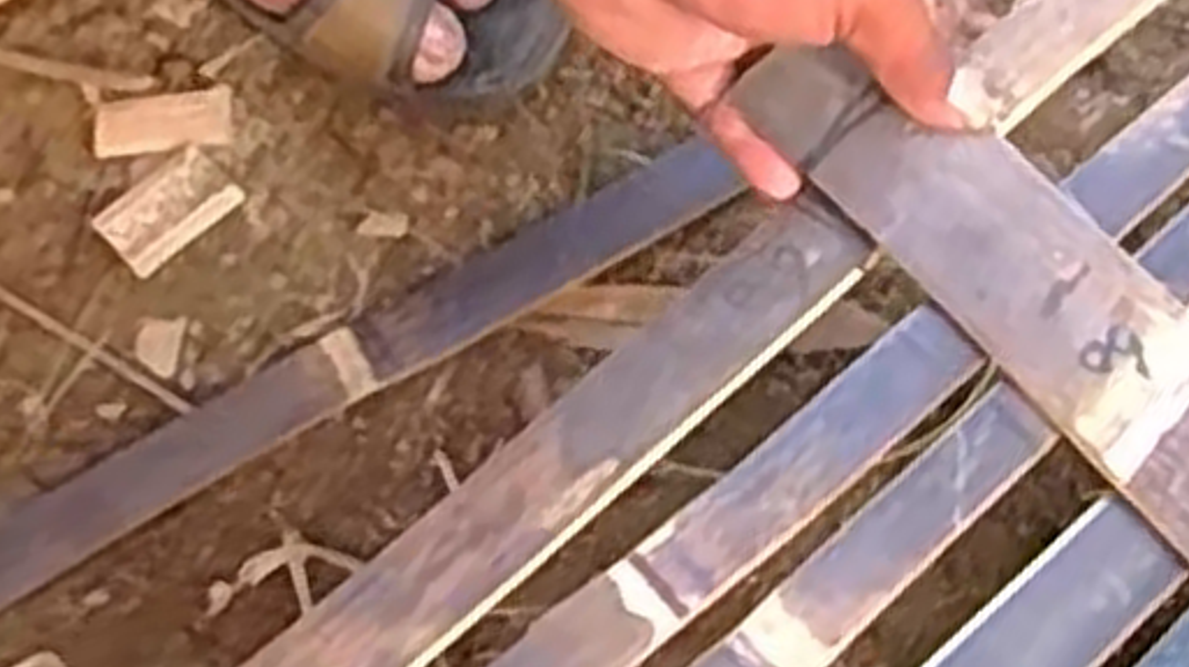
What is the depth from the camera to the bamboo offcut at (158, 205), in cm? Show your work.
Opposite edges: (114, 252), (223, 166)
Physical size across the view ≈ 4.8 cm
Size in the image = √((223 - 114)² + (252 - 166)²) = 139 px
Focal length ≈ 1680 px
Distance from the camera = focal length · physical size / size in the image = 1680 · 4.8 / 139 = 58.0 cm
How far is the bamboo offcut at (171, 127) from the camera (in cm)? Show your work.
Opposite edges: (92, 132), (232, 114)
Physical size across the view ≈ 5.0 cm
Size in the image = √((232 - 92)² + (132 - 114)²) = 141 px
Distance from the camera = focal length · physical size / size in the image = 1680 · 5.0 / 141 = 59.6 cm
